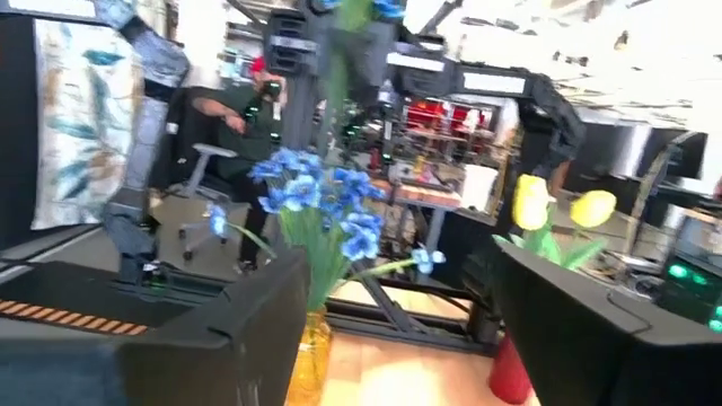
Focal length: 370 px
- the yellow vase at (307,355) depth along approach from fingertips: 0.24 m
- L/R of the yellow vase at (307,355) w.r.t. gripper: left
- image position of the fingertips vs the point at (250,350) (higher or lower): higher
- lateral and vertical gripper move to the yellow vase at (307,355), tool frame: left by 0.07 m and down by 0.26 m
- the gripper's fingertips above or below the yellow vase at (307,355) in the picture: above
